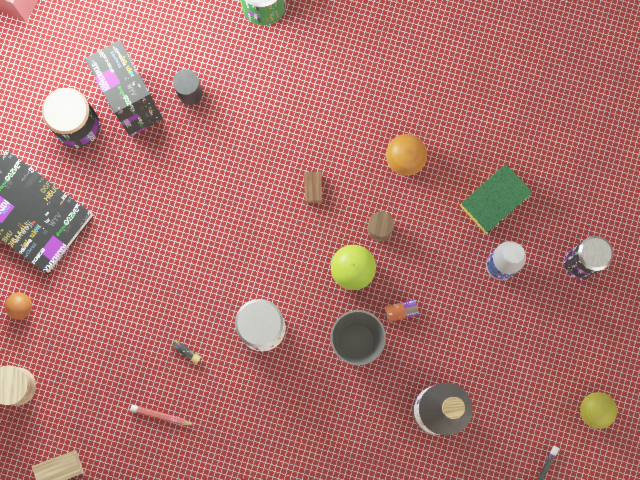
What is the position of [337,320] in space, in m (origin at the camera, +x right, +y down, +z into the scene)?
(0.027, 0.124, 2.095)

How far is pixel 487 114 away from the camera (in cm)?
222.8

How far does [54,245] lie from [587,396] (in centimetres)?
87.6

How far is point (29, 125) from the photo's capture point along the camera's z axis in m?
2.228

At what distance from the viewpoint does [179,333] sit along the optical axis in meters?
2.181

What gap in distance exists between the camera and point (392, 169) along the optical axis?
2.184 meters

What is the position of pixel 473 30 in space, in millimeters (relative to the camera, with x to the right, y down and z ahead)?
(253, -346, 2247)

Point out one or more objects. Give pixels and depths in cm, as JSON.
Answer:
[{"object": "can", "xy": [70, 117], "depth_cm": 211.7}, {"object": "ball", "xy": [18, 306], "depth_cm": 214.5}]

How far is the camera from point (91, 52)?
7.363 ft

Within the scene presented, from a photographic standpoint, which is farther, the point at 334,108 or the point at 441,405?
the point at 334,108

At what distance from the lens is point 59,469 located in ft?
6.970

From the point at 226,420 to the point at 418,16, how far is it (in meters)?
0.732

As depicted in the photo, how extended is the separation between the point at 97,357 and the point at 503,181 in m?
0.709

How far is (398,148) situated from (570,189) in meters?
0.293

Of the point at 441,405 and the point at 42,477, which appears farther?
the point at 42,477

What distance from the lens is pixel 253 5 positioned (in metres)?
2.145

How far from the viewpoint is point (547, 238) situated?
7.216ft
